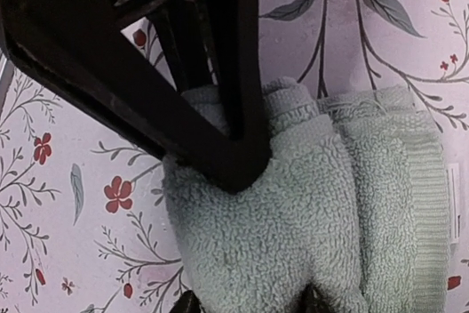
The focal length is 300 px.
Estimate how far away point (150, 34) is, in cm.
13.7
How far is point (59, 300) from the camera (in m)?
0.14
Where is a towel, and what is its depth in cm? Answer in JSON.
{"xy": [254, 246], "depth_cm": 7.8}
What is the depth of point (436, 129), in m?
0.11
